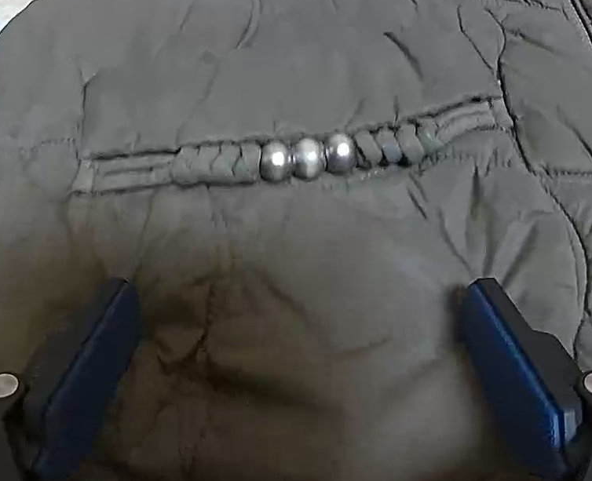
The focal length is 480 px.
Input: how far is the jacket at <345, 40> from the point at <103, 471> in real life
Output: 149 millimeters
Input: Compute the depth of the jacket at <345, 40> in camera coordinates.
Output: 156 millimeters
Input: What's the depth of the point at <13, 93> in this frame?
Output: 145 millimeters
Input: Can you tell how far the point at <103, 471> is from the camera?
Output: 93 millimeters
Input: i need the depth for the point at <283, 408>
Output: 98 millimeters
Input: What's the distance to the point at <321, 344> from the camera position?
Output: 104 millimeters
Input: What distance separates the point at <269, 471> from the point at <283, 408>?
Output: 14 millimeters
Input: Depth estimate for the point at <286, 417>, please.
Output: 97 millimeters
